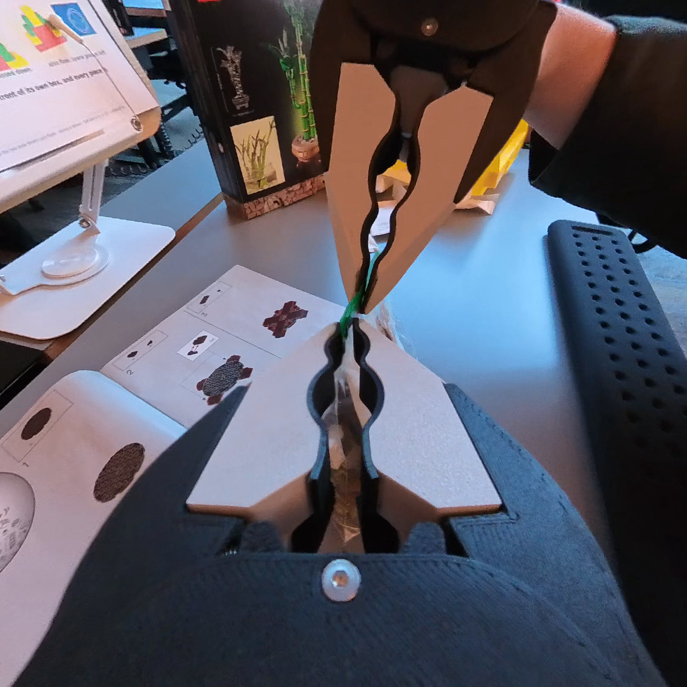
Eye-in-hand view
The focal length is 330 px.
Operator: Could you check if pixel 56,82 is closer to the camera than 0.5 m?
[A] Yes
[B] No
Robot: A
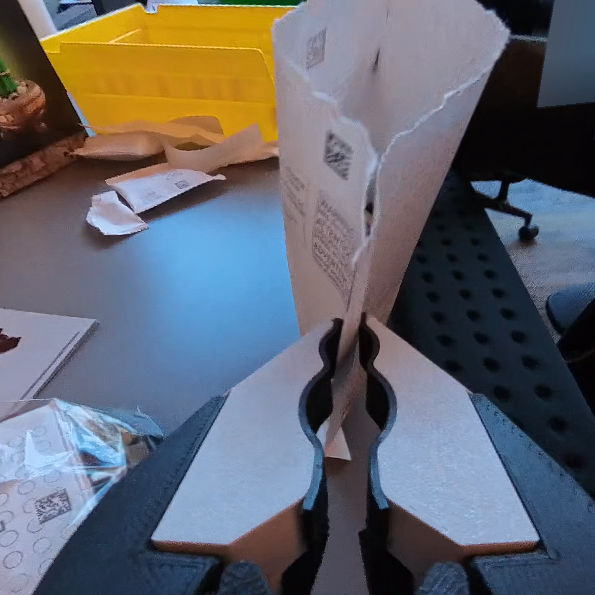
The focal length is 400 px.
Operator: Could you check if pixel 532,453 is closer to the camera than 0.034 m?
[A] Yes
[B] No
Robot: B
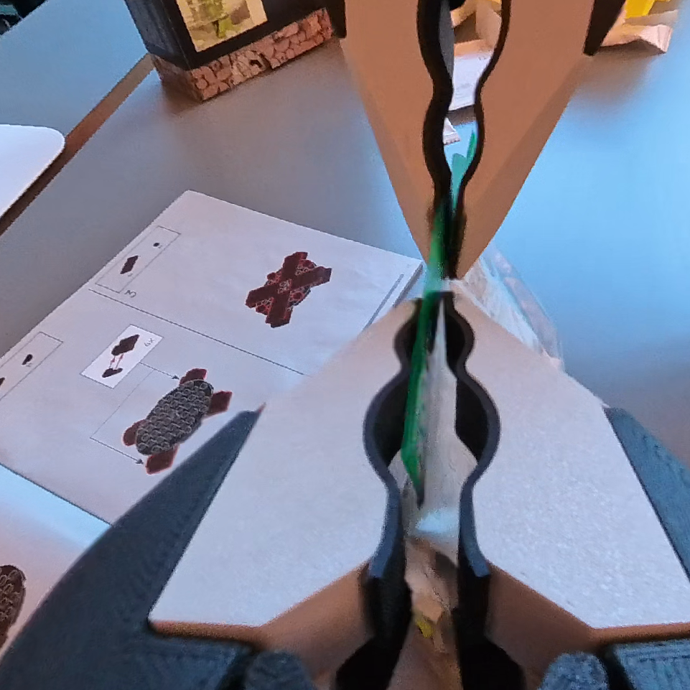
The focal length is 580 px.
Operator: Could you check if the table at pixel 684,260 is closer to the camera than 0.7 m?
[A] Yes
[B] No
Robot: A
